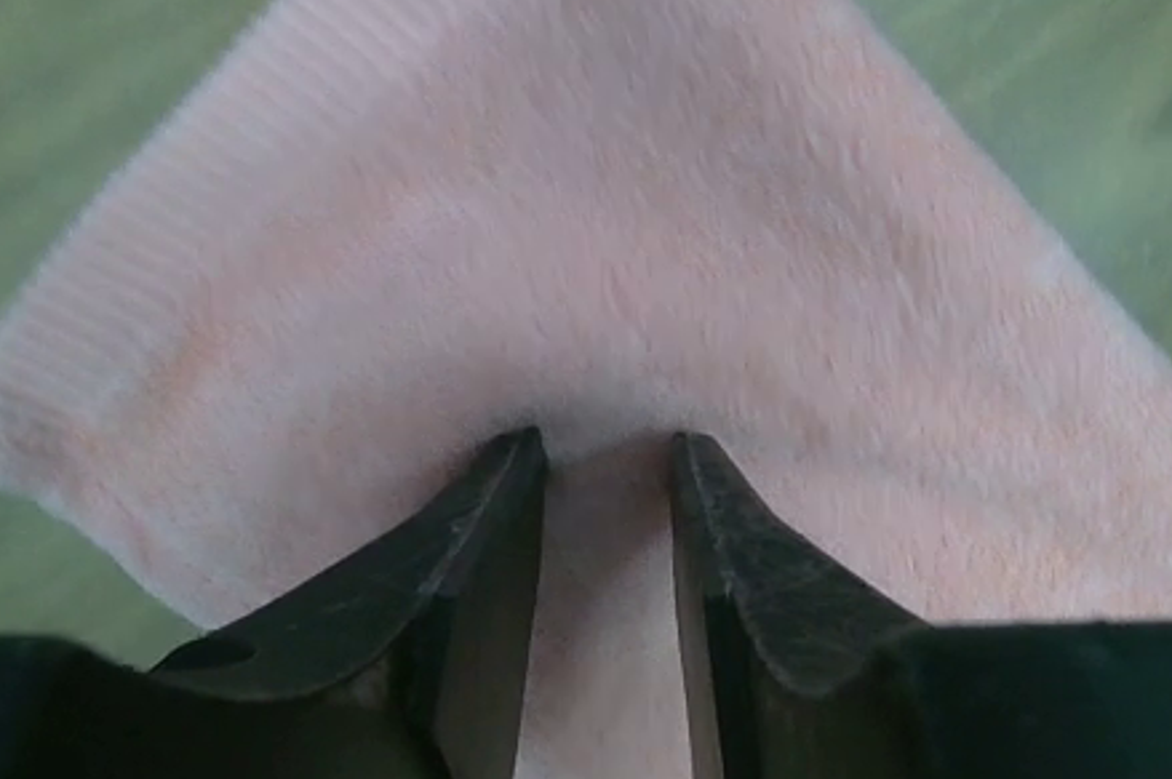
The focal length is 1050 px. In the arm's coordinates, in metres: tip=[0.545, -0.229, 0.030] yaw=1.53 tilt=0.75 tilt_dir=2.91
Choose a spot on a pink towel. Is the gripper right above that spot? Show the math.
Pink towel: at (561, 158)
Spot straight below the gripper: (598, 442)
Offset right in the image: about -0.006 m
Offset up in the image: about 0.041 m
Image right, in the arm's axes = (cos(yaw), sin(yaw)) = (cos(1.53), sin(1.53)) = (0.041, 0.999)
Image up, in the arm's axes = (-sin(yaw), cos(yaw)) = (-0.999, 0.041)
Move = offset right * image right + offset up * image up = -0.006 * (0.041, 0.999) + 0.041 * (-0.999, 0.041) = (-0.041, -0.004) m
Goal = tip + move = (0.545, -0.229) + (-0.041, -0.004) = (0.504, -0.233) m
Distance to move = sqrt((-0.041)^2 + (-0.004)^2) = 0.041 m
Lined up (within 0.02 m)? 0.041 >= 0.02, so no
